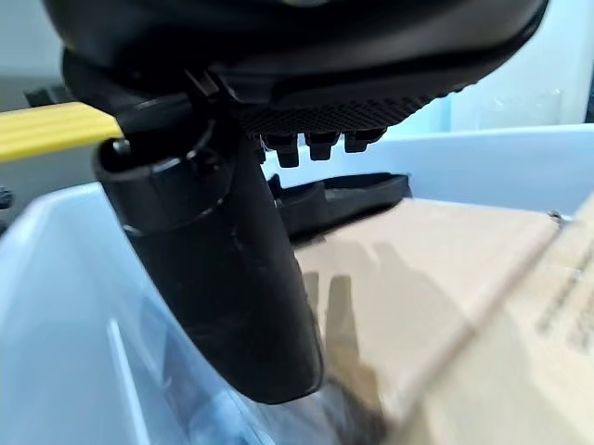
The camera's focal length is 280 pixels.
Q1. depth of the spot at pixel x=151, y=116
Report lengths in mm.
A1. ~56 millimetres

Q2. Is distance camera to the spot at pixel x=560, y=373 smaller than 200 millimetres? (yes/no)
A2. yes

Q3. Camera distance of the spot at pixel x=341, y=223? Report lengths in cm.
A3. ~26.3 centimetres

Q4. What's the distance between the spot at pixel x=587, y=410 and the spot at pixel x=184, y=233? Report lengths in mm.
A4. ~149 millimetres

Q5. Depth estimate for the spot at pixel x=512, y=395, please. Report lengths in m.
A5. ~0.118 metres

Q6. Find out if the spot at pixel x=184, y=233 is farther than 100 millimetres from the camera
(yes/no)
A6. no

